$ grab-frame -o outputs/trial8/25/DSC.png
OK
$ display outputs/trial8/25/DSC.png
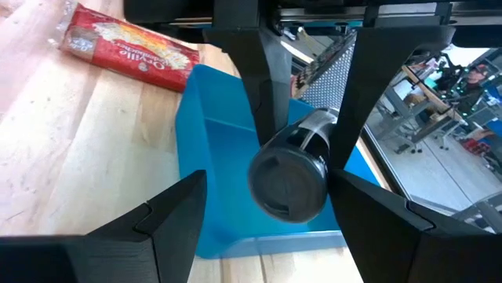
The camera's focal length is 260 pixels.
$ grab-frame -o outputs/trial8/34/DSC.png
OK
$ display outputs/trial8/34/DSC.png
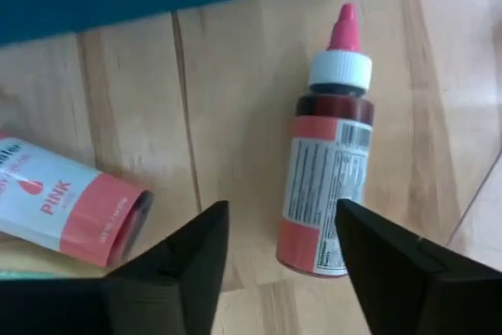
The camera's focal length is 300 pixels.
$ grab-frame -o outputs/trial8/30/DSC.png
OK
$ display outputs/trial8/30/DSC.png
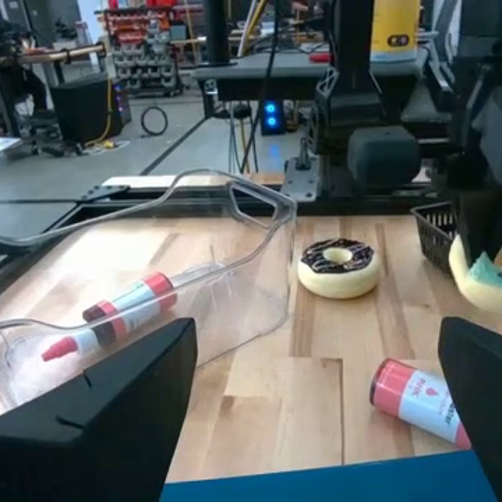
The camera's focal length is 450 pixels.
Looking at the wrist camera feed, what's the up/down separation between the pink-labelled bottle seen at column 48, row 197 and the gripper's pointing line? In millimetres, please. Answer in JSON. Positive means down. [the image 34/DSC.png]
{"down_mm": -8}
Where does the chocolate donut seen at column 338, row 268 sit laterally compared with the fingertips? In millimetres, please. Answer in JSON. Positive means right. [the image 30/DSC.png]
{"right_mm": 45}
